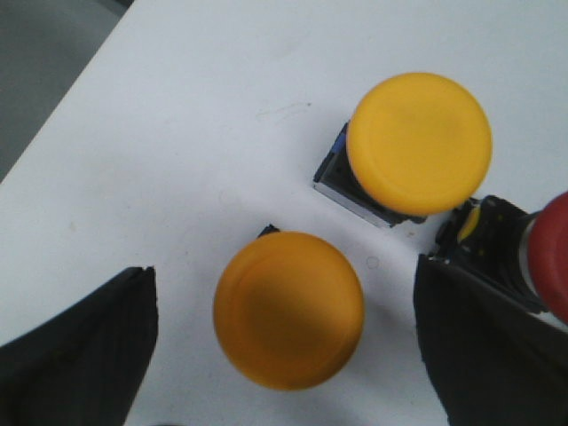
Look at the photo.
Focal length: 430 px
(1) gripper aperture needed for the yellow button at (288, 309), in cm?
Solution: 4 cm
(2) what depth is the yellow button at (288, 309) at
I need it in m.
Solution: 0.11 m
